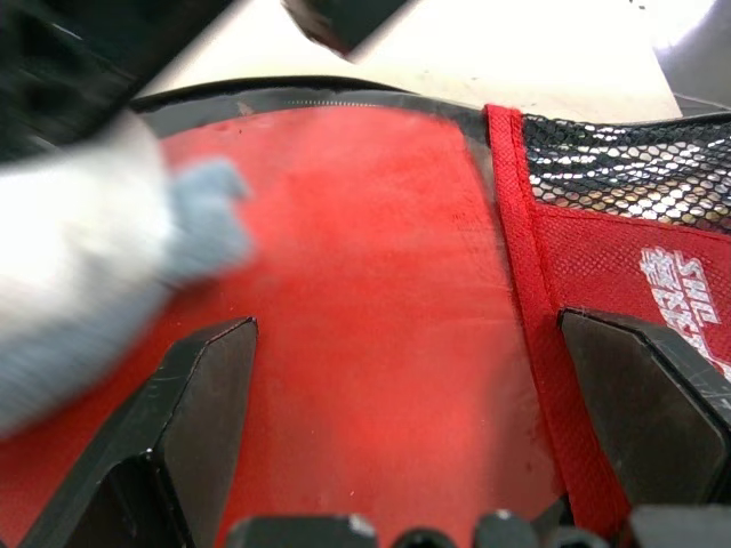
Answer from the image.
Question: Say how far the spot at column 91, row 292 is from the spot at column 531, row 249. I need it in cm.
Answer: 10 centimeters

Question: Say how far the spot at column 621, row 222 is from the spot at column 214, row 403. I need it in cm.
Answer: 11 centimeters

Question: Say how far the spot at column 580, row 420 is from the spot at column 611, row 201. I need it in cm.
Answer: 7 centimeters

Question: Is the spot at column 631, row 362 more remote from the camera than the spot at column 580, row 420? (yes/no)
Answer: no

